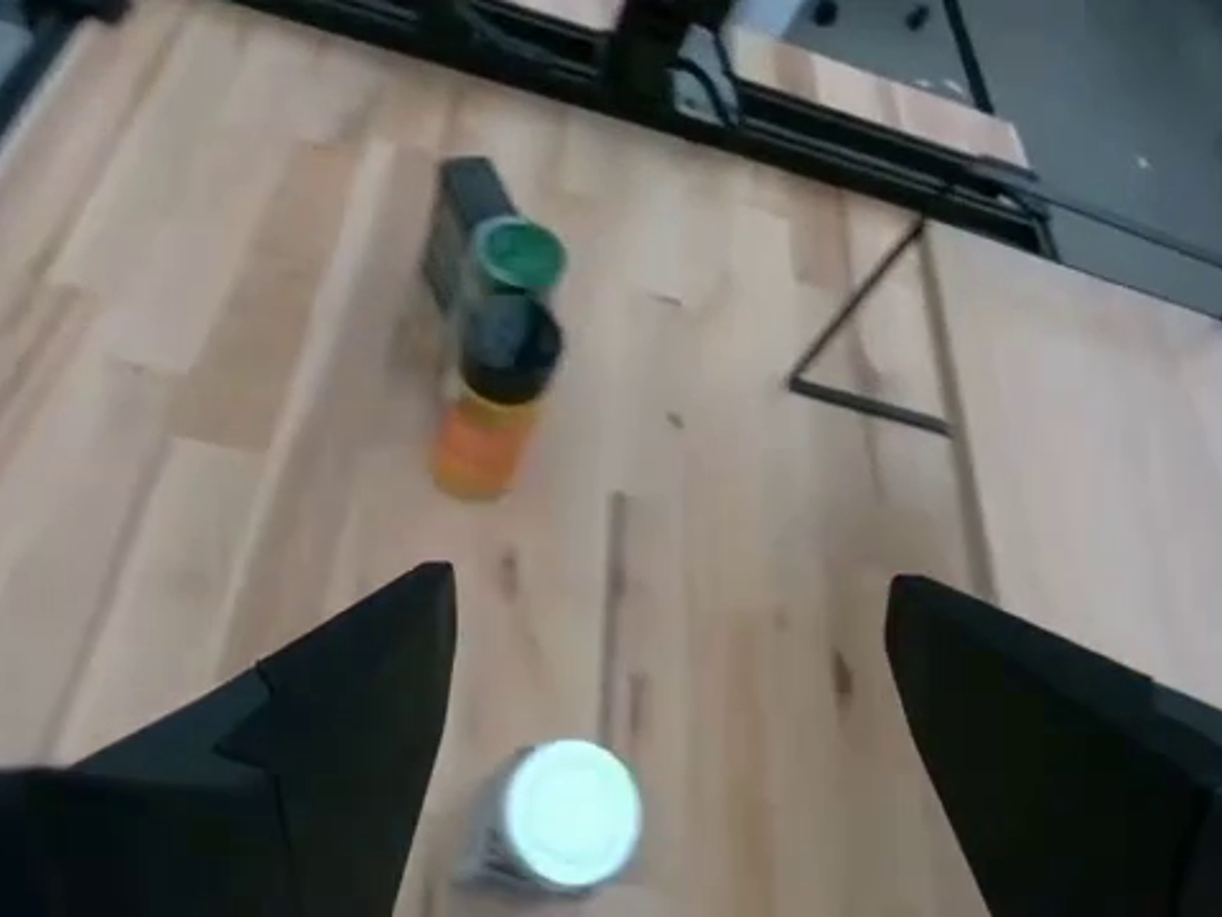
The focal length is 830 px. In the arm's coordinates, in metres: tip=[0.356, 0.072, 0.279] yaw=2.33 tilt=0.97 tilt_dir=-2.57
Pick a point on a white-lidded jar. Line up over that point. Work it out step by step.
White-lidded jar: pixel (558, 811)
Where the gripper would land: (439, 880)
Offset right in the picture ≈ 0.025 m
Offset up in the picture ≈ 0.009 m
Picture right, in the arm's axes = (cos(yaw), sin(yaw)) = (cos(2.33), sin(2.33)) = (-0.688, 0.725)
Picture up, in the arm's axes = (-sin(yaw), cos(yaw)) = (-0.725, -0.688)
Move = offset right × picture right + offset up × picture up = 0.025 × (-0.688, 0.725) + 0.009 × (-0.725, -0.688) = (-0.024, 0.012) m
Target = tip + move = (0.356, 0.072) + (-0.024, 0.012) = (0.332, 0.084) m
Distance to move = √((-0.024)² + 0.012²) = 0.027 m
Lined up to begin with (within 0.02 m)? 0.027 ≥ 0.02, so no
